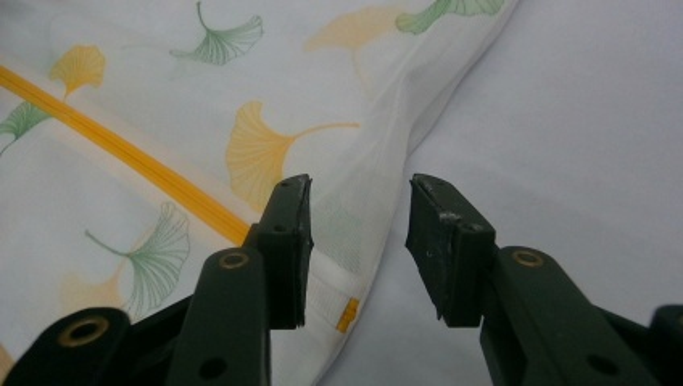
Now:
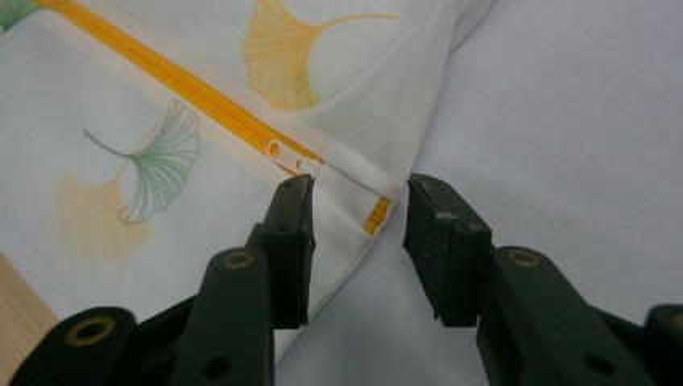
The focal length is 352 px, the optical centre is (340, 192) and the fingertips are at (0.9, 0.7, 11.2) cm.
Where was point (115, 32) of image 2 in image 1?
[114, 139]
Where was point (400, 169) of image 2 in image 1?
[367, 270]
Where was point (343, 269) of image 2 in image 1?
[321, 366]
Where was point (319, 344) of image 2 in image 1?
out of view
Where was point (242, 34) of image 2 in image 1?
[225, 143]
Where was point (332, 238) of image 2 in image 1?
[312, 335]
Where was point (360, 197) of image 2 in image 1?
[332, 299]
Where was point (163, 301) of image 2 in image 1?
out of view
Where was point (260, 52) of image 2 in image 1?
[241, 160]
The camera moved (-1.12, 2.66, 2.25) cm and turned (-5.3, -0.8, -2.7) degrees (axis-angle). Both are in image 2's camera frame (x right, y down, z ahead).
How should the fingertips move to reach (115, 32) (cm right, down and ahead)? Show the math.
In image 1: (114, 139)
Lens distortion: small
With the camera's turn undone = (114, 139) rotated by (5.3, 0.8, 2.7) degrees = (120, 95)
Disparity in y = 95 − 32 = 63 px
Pixels from centre = 95 − 192 = -97 px
Depth = (focal length × move down − pixels from centre × move ahead) / disparity = (352 × 2.66 − (-97) × 2.25) / 63 = (936.32 − (-218.25)) / 63 = 1154.57 / 63 = 18.3 cm
Right of the camera ≈ -11.9 cm
Down from the camera ≈ -8.4 cm
Offset = (right, down, depth) − fingertips = (-11.9, -8.4, 18.3) − (0.9, 0.7, 11.2) = (-12.8, -9.1, 7.1) cm
If I closed now, would that point be between the fingertips? no
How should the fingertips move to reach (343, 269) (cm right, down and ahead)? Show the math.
In image 1: (321, 366)
Lens distortion: small
With the camera's turn undone = (321, 366) rotated by (5.3, 0.8, 2.7) degrees = (319, 326)
Disparity in y = 326 − 269 = 57 px
Pixels from centre = 326 − 192 = 134 px
Depth = (focal length × move down − pixels from centre × move ahead) / disparity = (352 × 2.66 − 134 × 2.25) / 57 = (936.32 − 301.5) / 57 = 634.82 / 57 = 11.1 cm
Right of the camera = (x − centre x) × depth / focal length = (343 − 340) × 11.1 / 352 = 0.1 cm
Down from the camera = (y − centre y) × depth / focal length = (269 − 192) × 11.1 / 352 = 2.4 cm
Offset = (right, down, depth) − fingertips = (0.1, 2.4, 11.1) − (0.9, 0.7, 11.2) = (-0.8, 1.7, -0.1) cm
If I closed now, would that point be between the fingertips? maybe
